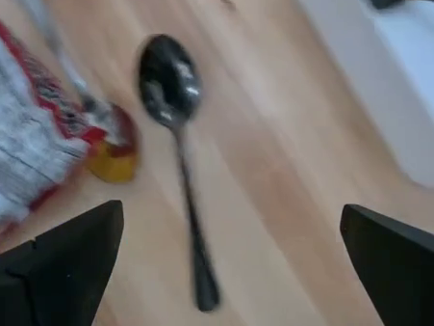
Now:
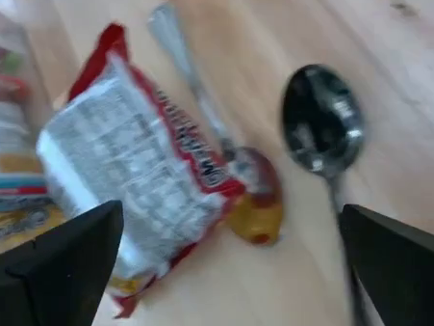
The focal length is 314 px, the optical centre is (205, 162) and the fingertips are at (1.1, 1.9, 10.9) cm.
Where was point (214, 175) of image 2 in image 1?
[75, 123]
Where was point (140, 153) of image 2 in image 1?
out of view
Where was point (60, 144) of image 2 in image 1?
out of view
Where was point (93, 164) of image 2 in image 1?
out of view
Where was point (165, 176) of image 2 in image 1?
[26, 121]
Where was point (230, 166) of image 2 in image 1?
[90, 117]
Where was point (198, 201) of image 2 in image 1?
[62, 145]
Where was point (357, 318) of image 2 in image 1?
[194, 243]
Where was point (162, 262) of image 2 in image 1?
[21, 207]
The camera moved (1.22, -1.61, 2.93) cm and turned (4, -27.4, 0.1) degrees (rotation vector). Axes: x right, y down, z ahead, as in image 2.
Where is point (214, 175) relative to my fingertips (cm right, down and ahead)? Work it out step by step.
Match in image 1: (75, 123)
Lens distortion: small
With the camera's turn undone = (75, 123) rotated by (-4, 27.4, -0.1) degrees = (232, 148)
Disparity in y = 148 - 175 = -27 px
Pixels from centre = 148 - 162 = -14 px
Depth = (focal length * move down - pixels from centre * move ahead) / disparity = (314 * (-1.61) - (-14) * 2.93) / (-27) = (-505.54 - (-41.02)) / (-27) = -464.52 / (-27) = 17.2 cm
Right of the camera = (x - centre x) * depth / focal length = (214 - 205) * 17.2 / 314 = 0.5 cm
Down from the camera = (y - centre y) * depth / focal length = (175 - 162) * 17.2 / 314 = 0.7 cm
From the fingertips = (right, down, depth) - fingertips = (0.5, 0.7, 17.2) - (1.1, 1.9, 10.9) = (-0.6, -1.2, 6.3) cm
Between the fingers? no
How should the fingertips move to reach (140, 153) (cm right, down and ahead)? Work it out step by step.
Match in image 1: out of view, so can't triangulate
Estimated depth ≈ 16.5 cm
Right of the camera = (x - centre x) * depth / focal length = (140 - 205) * 16.5 / 314 = -3.4 cm
Down from the camera = (y - centre y) * depth / focal length = (153 - 162) * 16.5 / 314 = -0.5 cm
From the fingertips = (right, down, depth) - fingertips = (-3.4, -0.5, 16.5) - (1.1, 1.9, 10.9) = (-4.5, -2.4, 5.6) cm
Between the fingers? no
